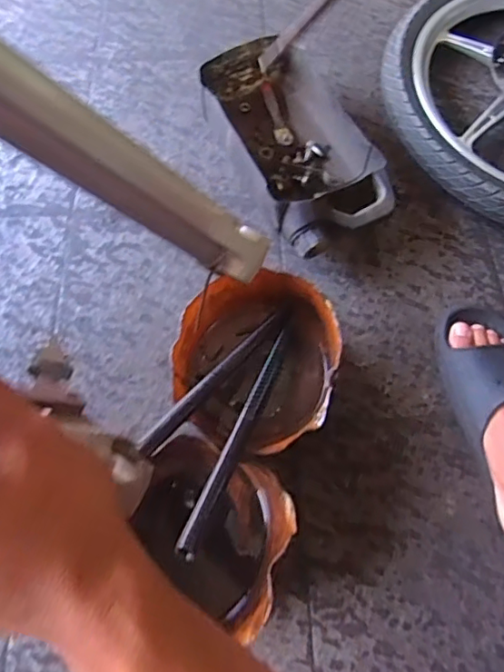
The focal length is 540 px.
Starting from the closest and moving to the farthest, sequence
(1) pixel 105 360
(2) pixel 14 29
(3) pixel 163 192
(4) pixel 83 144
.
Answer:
(4) pixel 83 144 < (3) pixel 163 192 < (1) pixel 105 360 < (2) pixel 14 29

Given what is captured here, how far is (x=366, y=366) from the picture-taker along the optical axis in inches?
28.30

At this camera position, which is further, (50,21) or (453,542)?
(50,21)

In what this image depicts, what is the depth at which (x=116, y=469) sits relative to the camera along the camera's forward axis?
328mm

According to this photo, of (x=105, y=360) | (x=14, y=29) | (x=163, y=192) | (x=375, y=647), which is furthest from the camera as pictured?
(x=14, y=29)

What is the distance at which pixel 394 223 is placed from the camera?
0.767 metres

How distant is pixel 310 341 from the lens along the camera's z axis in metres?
0.711

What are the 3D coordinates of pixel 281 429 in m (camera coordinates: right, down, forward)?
(0.035, 0.093, 0.687)

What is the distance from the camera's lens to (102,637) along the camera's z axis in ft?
0.861

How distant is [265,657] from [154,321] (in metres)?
0.364

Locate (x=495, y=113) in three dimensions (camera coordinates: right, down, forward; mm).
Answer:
(384, -349, 776)

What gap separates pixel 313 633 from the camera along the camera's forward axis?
65.5 centimetres

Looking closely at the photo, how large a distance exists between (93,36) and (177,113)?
0.232 metres

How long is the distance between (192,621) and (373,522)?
436 mm

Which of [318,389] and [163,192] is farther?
[318,389]

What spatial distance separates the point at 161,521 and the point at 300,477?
423 mm

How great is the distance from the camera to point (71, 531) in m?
0.259

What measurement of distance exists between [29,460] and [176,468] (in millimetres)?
453

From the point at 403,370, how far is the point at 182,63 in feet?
1.980

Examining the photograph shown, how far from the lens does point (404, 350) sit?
2.375 feet

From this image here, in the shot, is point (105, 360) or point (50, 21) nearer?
point (105, 360)

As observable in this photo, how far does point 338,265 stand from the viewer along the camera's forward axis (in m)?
0.754

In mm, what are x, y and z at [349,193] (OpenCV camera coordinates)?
(132, -195, 707)
